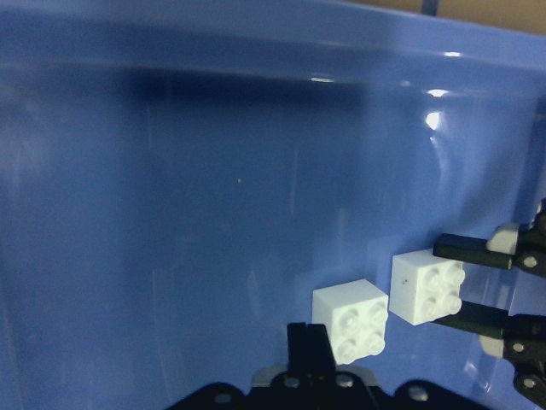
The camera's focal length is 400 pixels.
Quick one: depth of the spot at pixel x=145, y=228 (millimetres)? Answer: 159
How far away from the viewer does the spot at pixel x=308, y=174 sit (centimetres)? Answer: 18.0
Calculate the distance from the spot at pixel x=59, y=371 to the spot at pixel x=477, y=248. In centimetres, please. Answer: 20.4
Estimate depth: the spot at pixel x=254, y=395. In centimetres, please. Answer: 10.4
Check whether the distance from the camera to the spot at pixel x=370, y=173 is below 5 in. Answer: no
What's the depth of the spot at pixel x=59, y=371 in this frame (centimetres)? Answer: 16.5
